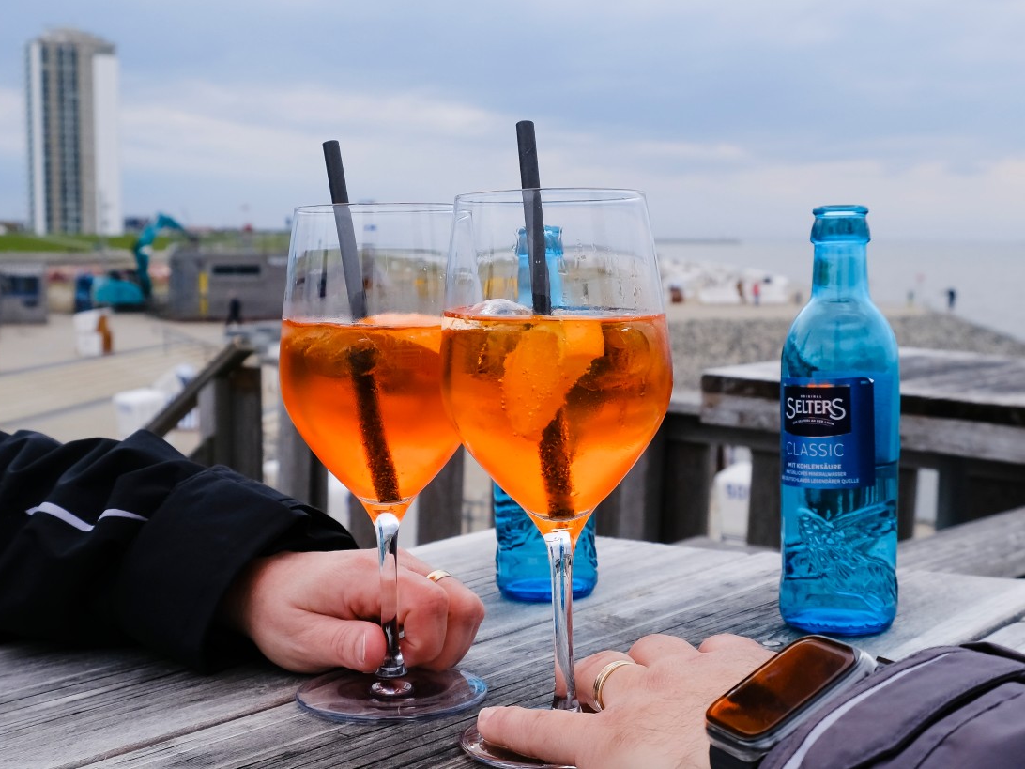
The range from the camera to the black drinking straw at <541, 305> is 24.5 in.
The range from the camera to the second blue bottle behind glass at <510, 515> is 34.4 in.
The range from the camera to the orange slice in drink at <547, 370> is 24.2 in.
